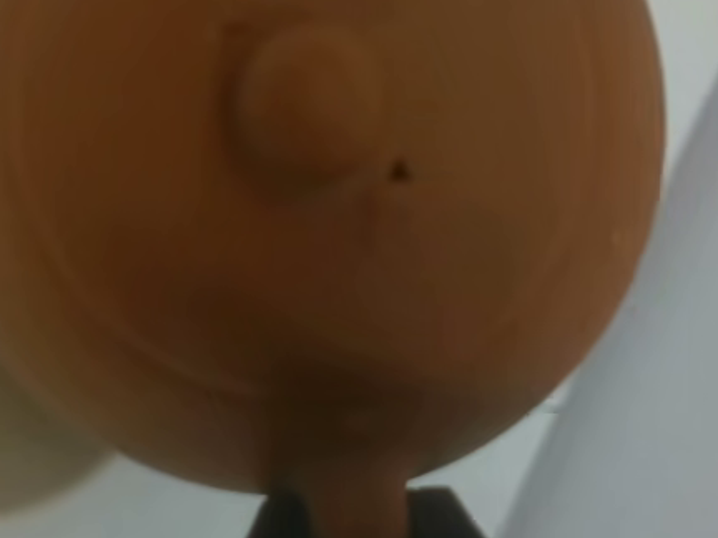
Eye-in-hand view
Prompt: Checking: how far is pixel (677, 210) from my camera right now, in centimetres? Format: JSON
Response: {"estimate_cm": 42.0}

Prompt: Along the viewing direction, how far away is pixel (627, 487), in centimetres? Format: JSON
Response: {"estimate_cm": 43.4}

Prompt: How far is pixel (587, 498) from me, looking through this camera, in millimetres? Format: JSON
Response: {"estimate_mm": 446}

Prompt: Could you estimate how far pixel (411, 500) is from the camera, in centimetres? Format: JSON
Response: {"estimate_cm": 11.0}

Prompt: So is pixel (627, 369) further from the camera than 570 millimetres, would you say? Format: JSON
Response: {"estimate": false}

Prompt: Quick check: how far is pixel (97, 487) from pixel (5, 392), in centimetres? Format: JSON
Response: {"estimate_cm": 6.8}

